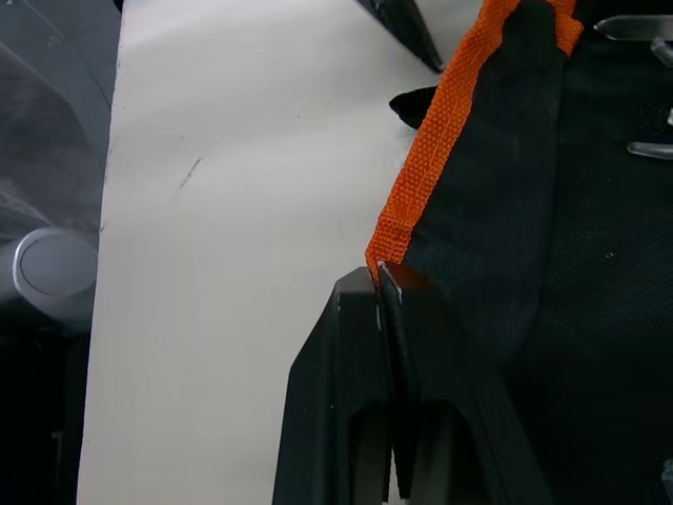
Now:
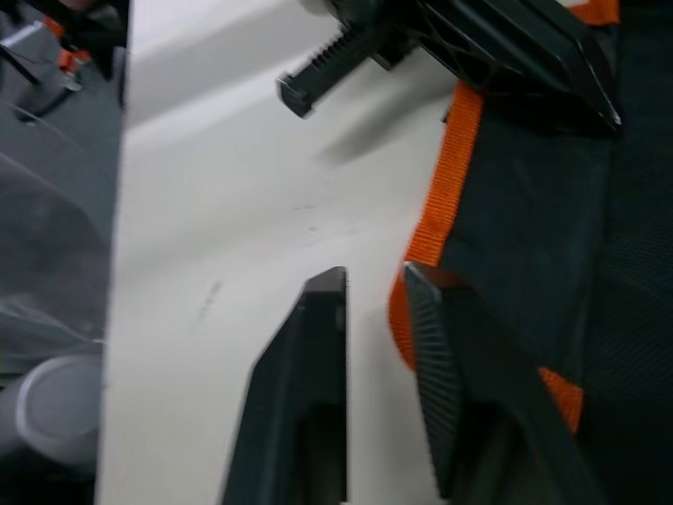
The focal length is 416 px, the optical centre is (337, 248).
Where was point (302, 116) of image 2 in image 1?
moved
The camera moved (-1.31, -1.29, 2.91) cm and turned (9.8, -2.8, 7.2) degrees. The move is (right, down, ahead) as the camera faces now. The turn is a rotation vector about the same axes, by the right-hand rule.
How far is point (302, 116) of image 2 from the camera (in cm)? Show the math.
Match in image 1: it moved, so can't triangulate
Estimated depth ≈ 13.8 cm
